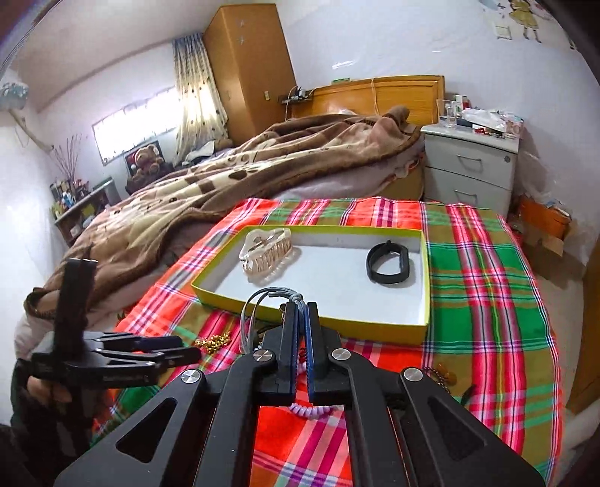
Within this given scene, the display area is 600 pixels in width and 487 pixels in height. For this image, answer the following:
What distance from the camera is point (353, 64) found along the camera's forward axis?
1238 mm

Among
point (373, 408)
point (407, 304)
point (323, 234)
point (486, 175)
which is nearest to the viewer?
point (373, 408)

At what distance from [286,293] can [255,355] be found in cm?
7.1

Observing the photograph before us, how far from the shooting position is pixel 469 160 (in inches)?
24.35

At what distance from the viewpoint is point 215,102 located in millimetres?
2087

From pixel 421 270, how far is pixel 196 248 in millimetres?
385

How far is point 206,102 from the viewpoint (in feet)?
6.738

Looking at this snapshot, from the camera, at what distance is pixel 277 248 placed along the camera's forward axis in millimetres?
321

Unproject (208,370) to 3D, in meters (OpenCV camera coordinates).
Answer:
(-0.096, 0.127, 0.209)

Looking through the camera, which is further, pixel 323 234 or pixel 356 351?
pixel 323 234

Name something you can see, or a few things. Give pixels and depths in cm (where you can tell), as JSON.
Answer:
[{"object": "plaid cloth", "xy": [484, 270], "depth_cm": 22.5}, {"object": "yellow-green tray", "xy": [422, 262]}, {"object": "pale blue-grey hair band", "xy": [263, 300]}, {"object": "white nightstand", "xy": [473, 169], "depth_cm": 62.3}, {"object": "brown blanket", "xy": [225, 176], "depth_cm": 90.3}, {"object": "black band", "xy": [390, 264]}]

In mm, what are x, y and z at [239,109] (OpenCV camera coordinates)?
(-569, -1367, 1876)

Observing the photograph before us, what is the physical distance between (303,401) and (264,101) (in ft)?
7.230

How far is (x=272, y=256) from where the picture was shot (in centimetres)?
31.6

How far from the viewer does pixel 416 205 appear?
0.370 m

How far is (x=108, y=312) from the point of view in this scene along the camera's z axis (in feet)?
1.488

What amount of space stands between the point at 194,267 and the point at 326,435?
12.89 inches
